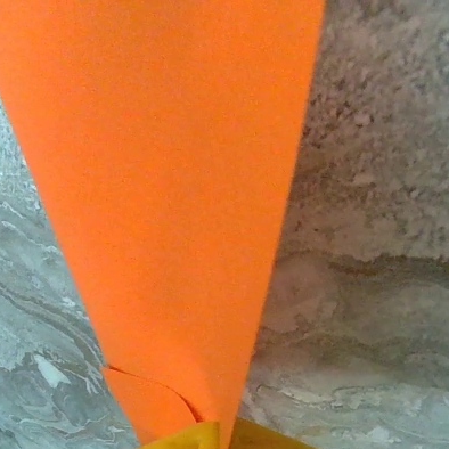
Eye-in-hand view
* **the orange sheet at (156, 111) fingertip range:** 0.067 m.
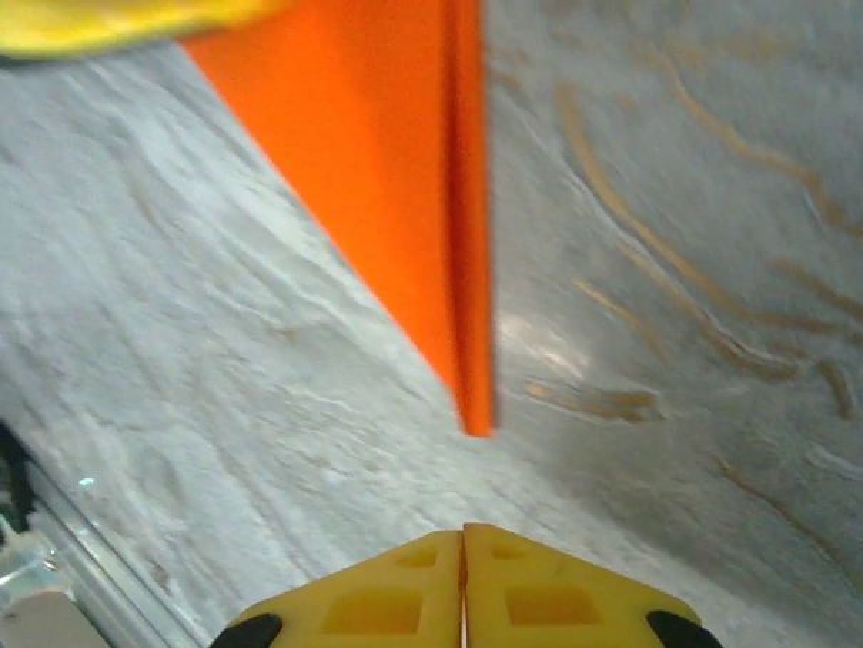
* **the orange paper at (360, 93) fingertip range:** 0.084 m.
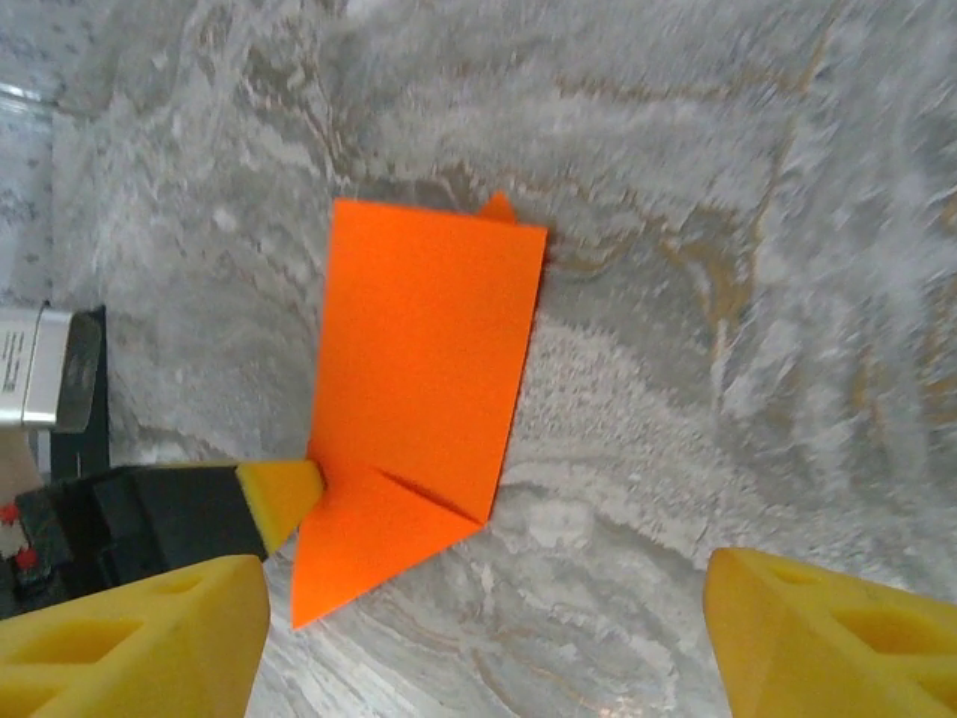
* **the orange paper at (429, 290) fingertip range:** 0.136 m.
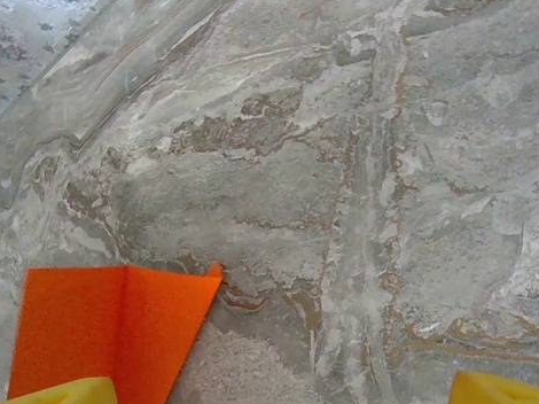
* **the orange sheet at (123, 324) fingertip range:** 0.256 m.
